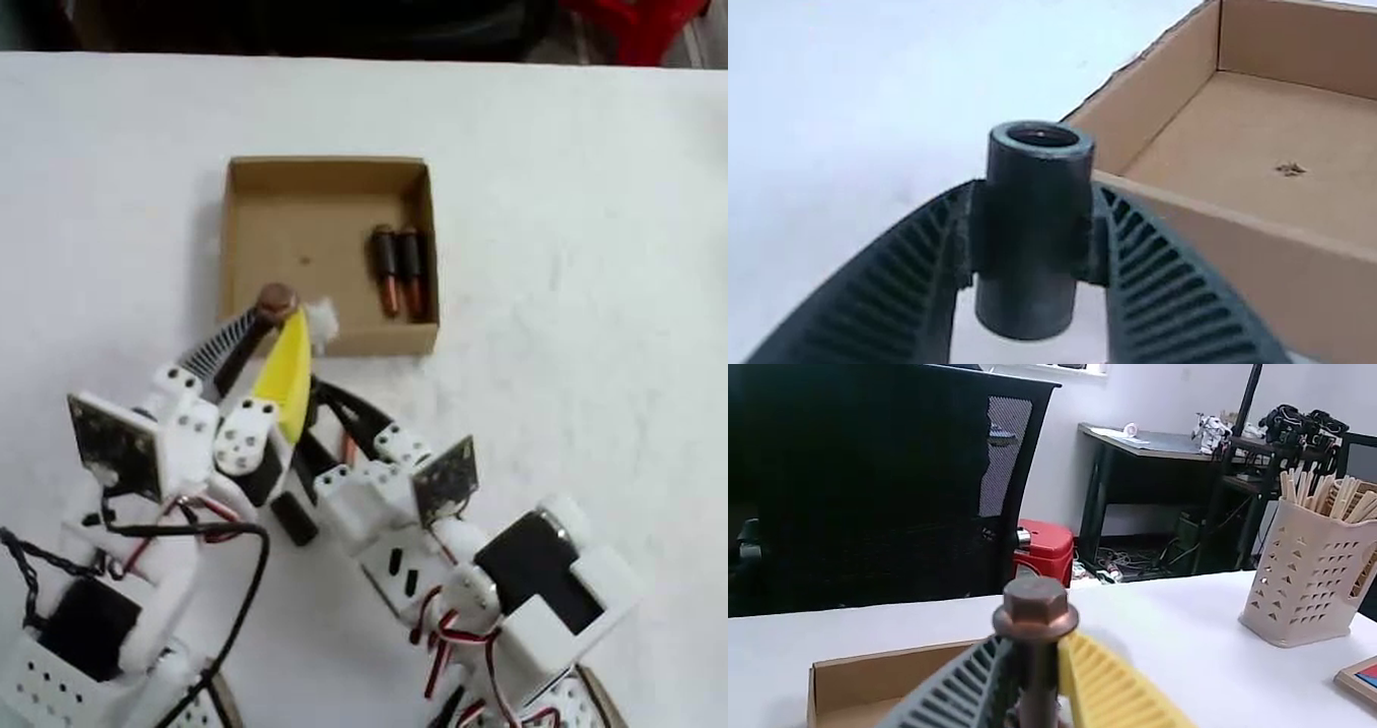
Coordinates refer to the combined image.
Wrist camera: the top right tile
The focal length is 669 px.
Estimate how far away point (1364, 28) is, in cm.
28.6
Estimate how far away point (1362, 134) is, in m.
0.273
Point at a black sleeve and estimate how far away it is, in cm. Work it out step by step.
Location: (1036, 224)
Edge pixels: (1032, 120), (1041, 338)
Size in pixels = sqrt((1041 - 1032)**2 + (338 - 120)**2) = 218 px
Physical size ~ 4.1 cm
Depth = focal length * physical size / size in pixels = 669 * 4.1 / 218 = 12.6 cm
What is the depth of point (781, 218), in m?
0.280
